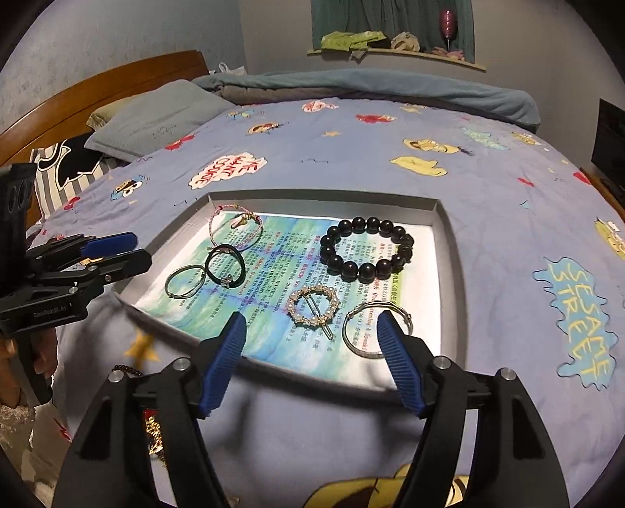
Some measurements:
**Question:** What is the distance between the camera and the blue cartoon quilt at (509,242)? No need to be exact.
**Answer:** 203 mm

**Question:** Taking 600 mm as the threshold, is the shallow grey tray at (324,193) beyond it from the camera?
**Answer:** no

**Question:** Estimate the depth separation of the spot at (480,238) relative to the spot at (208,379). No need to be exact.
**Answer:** 147 mm

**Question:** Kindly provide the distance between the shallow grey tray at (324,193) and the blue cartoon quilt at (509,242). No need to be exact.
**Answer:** 219 mm

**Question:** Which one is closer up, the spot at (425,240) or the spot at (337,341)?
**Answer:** the spot at (337,341)

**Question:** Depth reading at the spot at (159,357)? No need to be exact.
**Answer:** 161 mm

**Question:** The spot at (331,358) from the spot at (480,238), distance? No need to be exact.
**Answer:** 200 mm

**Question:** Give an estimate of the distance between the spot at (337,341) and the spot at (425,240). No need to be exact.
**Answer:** 134 mm

